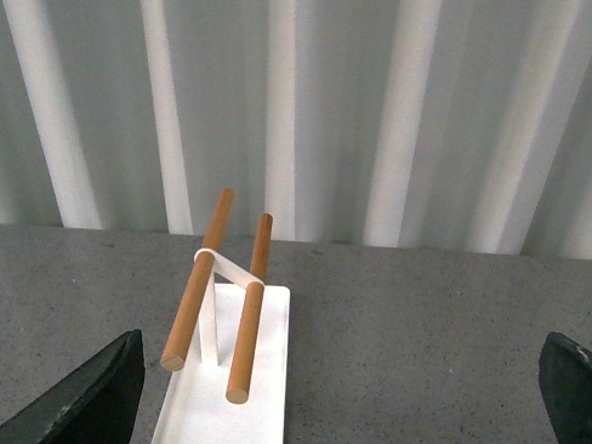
farther from viewpoint the spot at pixel column 206, row 405 vs the spot at pixel column 444, row 342:
spot at pixel column 444, row 342
the desktop at pixel column 415, row 377 camera depth (cm):
47.5
dist the spot at pixel column 444, row 342 to the desktop at pixel column 415, row 377 (cm):
6.9
measured distance the spot at pixel column 289, row 4 to the spot at pixel column 346, row 255 (cm):
32.6
nearest pick (the spot at pixel column 131, row 221, the spot at pixel column 289, row 4):
spot at pixel column 289, row 4
